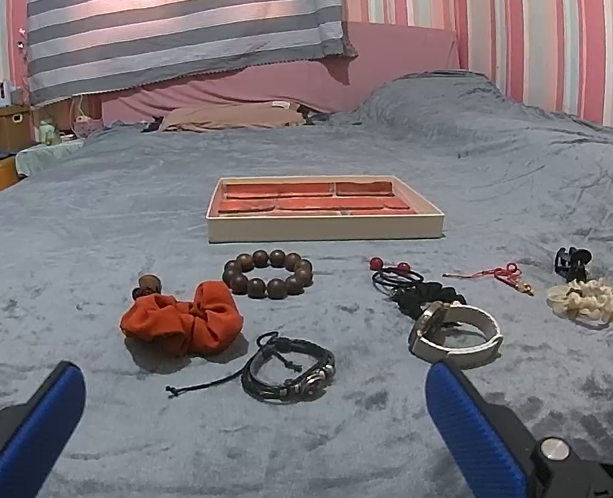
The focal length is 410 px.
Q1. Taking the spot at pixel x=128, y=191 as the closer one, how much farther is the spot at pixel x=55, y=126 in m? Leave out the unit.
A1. 1.18

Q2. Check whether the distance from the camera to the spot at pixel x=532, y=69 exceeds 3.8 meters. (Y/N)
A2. N.

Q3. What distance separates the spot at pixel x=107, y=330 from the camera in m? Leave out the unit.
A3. 0.34

